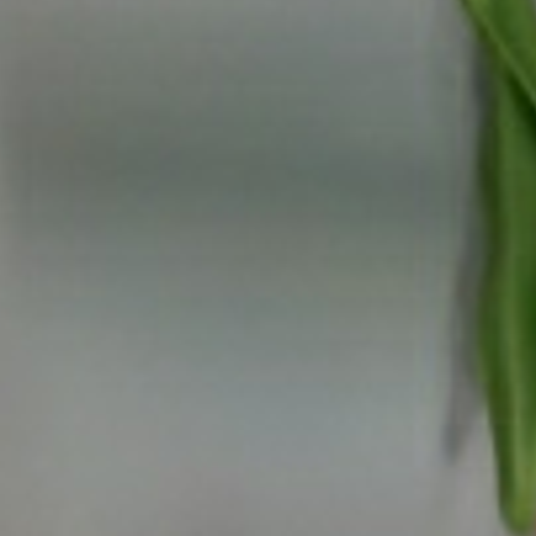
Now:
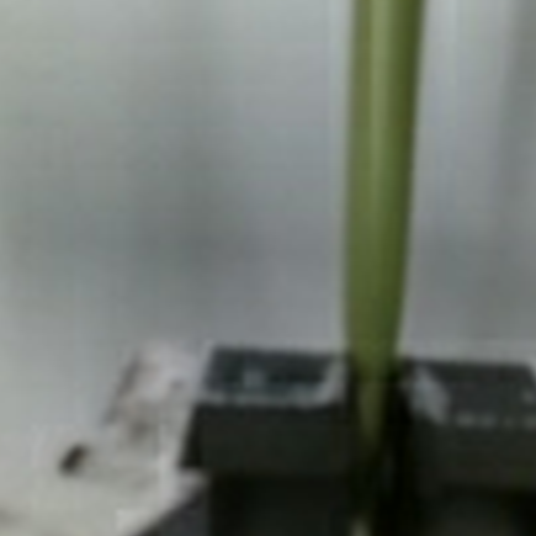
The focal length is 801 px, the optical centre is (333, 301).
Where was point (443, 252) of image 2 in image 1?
out of view
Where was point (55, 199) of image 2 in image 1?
out of view
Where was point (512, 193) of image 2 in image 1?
out of view
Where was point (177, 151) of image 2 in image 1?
out of view
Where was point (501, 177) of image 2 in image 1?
out of view
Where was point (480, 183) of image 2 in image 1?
out of view
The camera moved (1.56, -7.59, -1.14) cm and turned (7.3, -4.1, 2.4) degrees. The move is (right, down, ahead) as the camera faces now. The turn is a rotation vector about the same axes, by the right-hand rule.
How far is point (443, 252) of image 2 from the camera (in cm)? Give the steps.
Same point in image 1: out of view, so can't triangulate
Depth ≈ 13.2 cm
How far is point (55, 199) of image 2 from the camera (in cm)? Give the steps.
Same point in image 1: out of view, so can't triangulate
Depth ≈ 13.4 cm
